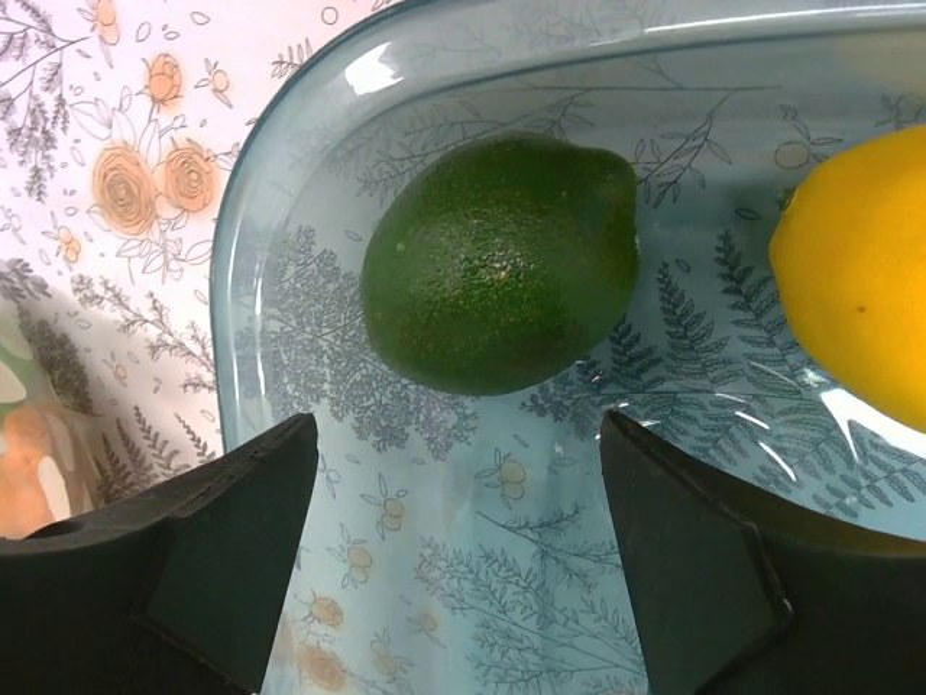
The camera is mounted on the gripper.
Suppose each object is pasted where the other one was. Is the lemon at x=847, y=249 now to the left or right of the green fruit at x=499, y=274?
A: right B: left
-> B
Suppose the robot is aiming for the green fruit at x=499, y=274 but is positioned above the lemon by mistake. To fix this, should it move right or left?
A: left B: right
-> A
